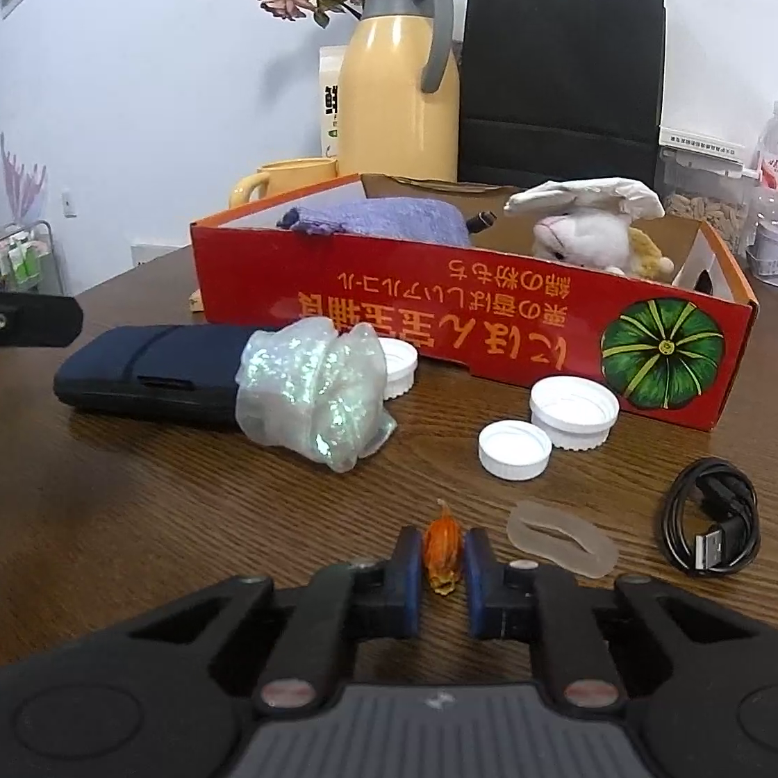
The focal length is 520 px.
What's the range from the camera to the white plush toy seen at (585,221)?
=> Around 0.297 m.
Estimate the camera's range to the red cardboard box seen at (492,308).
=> Around 0.246 m.
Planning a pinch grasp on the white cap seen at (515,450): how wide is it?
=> Around 0.030 m.
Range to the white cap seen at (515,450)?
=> Around 0.207 m.
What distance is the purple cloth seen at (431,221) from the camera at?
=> Around 0.325 m.
